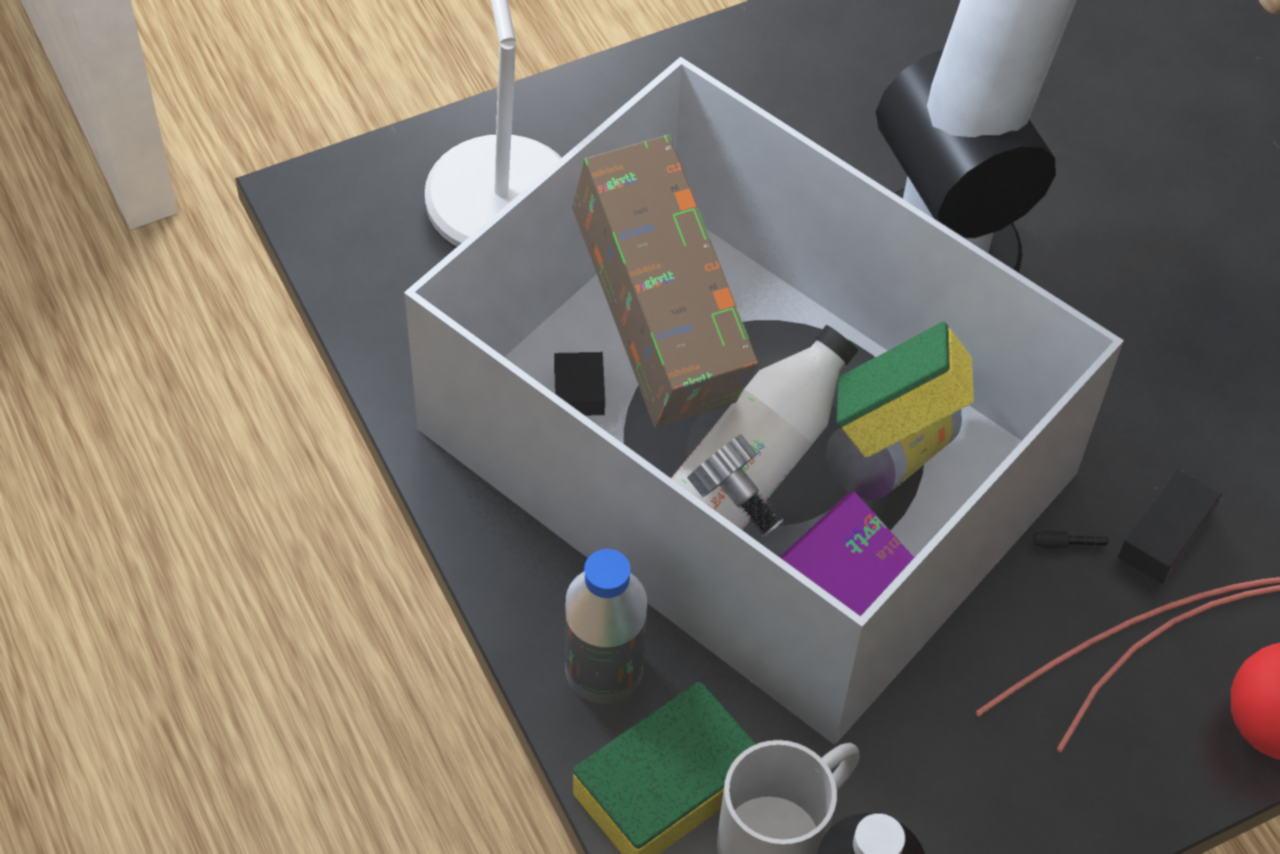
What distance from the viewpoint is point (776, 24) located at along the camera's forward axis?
192.5 cm

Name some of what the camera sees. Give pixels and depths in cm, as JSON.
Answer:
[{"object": "sponge", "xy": [905, 389], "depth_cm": 149.6}, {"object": "box", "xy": [662, 281], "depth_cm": 148.8}]

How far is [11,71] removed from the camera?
2.926 meters

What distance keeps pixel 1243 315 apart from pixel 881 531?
0.402 meters

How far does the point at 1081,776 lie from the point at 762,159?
0.514 meters

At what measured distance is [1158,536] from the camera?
1611mm

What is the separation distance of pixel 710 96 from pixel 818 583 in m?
0.383

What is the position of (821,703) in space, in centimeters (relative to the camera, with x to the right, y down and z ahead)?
(12.4, 18.9, 151.0)

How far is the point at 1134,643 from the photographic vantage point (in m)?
1.590

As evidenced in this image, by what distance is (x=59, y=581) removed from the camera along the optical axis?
8.187ft

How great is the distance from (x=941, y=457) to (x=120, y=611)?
1156mm

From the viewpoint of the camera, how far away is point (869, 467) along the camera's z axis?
5.161 ft

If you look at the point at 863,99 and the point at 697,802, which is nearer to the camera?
the point at 697,802

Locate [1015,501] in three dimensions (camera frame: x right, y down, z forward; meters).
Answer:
(0.264, 0.052, 1.551)

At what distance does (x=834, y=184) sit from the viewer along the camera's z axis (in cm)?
163.2

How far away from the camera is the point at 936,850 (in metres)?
1.496

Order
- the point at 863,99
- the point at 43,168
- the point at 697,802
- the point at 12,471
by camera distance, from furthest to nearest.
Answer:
1. the point at 43,168
2. the point at 12,471
3. the point at 863,99
4. the point at 697,802

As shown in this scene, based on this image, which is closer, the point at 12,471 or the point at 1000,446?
the point at 1000,446
